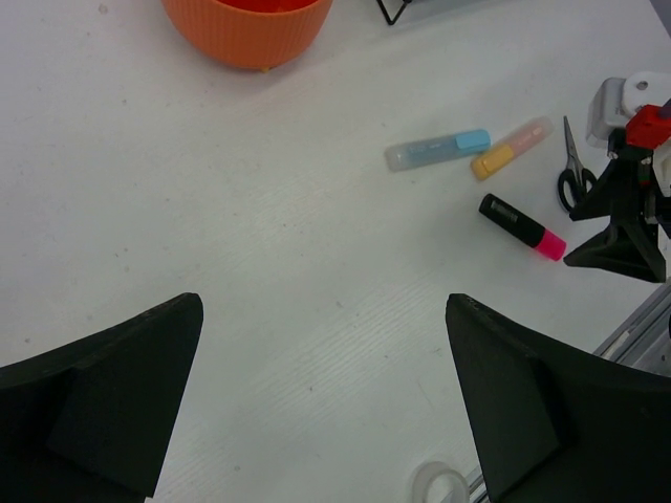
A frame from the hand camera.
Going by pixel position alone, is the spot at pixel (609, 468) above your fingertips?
No.
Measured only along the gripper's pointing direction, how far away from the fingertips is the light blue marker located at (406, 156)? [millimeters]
Around 255 mm forward.
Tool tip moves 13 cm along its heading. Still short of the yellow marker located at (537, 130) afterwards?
Yes
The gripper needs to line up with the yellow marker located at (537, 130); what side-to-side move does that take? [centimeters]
Roughly 23.0 cm right for the yellow marker located at (537, 130).
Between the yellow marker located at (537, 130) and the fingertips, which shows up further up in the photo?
The yellow marker located at (537, 130) is further up in the photo.
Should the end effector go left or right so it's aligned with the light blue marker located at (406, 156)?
From what I can see, right.
